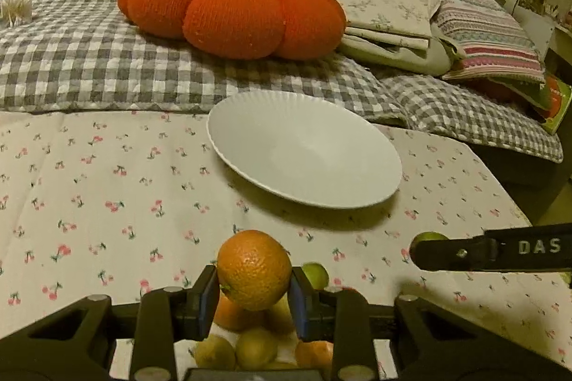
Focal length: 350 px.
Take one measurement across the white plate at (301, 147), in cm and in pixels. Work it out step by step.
True size: about 20.9 cm
Edges: (208, 116), (400, 180)
Size in pixels = sqrt((400 - 208)^2 + (180 - 116)^2) = 202 px
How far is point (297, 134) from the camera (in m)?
0.42
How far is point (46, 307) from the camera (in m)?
0.20
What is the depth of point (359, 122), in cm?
41.7
